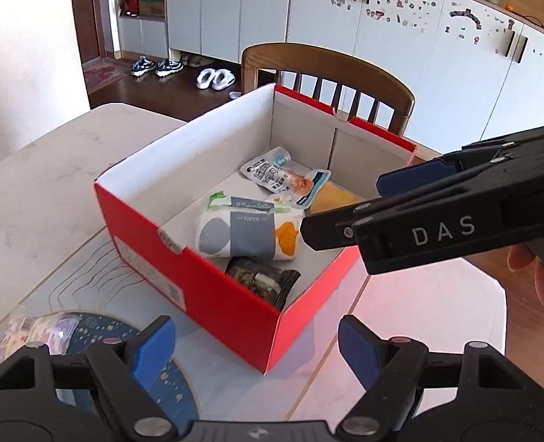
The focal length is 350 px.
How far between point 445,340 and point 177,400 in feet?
0.90

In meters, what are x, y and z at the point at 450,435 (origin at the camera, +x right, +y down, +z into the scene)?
(0.034, 0.039, 0.051)

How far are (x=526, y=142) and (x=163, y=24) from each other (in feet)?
9.00

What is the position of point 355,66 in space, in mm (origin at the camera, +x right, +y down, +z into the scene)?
(204, -373, 784)

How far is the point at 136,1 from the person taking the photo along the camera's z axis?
2.26m

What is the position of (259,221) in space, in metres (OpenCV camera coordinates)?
(-0.013, 0.001, 0.357)

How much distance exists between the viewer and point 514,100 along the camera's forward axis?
1406mm

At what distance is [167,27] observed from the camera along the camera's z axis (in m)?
2.29

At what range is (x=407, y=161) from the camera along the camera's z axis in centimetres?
39.3

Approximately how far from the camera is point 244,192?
0.45 meters

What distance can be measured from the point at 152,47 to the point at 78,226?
2.62 metres

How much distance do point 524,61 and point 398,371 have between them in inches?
73.54

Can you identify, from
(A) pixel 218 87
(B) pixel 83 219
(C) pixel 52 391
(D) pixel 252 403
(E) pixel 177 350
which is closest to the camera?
(C) pixel 52 391

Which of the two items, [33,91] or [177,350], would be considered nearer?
[177,350]

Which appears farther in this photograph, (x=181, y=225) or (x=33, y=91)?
(x=33, y=91)

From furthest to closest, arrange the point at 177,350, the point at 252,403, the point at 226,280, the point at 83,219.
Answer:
1. the point at 83,219
2. the point at 177,350
3. the point at 252,403
4. the point at 226,280

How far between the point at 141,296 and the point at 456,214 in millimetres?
313

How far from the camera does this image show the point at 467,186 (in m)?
0.11

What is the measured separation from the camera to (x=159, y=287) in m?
0.33

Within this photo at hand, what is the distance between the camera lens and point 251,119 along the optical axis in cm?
45.0

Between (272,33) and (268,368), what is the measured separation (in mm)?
2074

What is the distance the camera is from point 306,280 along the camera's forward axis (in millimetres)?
366

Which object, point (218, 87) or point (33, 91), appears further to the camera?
point (218, 87)
